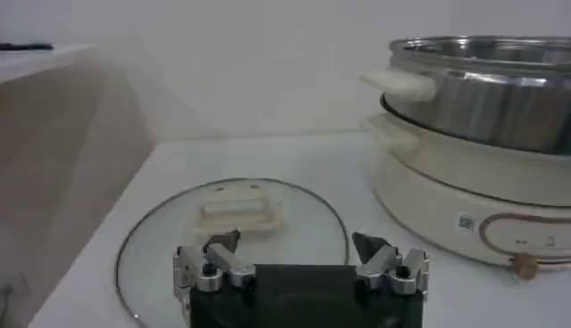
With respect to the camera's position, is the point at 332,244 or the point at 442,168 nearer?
the point at 442,168

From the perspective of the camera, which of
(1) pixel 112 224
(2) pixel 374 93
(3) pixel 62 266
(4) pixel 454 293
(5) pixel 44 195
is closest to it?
(4) pixel 454 293

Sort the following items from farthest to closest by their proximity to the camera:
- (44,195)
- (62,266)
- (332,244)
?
(62,266)
(44,195)
(332,244)

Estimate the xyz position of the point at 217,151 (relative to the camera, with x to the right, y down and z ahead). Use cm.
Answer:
(-14.0, -2.6, 62.0)

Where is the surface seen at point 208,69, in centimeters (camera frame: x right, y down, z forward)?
(-15.5, -19.6, 60.4)

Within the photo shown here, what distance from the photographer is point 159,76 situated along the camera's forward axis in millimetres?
605

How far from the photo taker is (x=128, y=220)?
1.399 feet

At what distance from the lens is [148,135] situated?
0.666 m

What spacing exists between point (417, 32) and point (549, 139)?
0.417m

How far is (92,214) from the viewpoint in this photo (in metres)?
0.751

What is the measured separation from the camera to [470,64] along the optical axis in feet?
0.880

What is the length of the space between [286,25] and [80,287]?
531mm

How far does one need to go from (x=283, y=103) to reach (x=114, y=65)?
351mm

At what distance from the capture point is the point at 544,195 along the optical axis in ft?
0.932

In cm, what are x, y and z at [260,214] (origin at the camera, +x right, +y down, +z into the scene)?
(-3.0, 6.4, 37.6)

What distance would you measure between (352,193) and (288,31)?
34.2 cm

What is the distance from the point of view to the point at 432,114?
0.310 metres

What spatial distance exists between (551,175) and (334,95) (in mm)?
429

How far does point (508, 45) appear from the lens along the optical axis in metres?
0.437

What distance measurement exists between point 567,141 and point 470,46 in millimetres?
255

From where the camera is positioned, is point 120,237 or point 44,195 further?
point 44,195

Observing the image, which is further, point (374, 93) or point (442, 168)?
point (374, 93)

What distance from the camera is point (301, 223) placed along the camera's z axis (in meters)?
0.411
